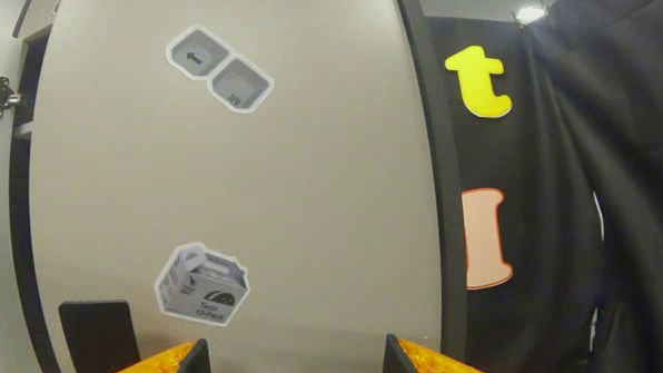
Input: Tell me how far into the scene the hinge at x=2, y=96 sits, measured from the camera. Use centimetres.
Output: 28.6 centimeters
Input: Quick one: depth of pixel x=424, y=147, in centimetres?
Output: 24.6 centimeters
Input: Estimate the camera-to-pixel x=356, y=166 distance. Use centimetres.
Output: 23.7 centimeters
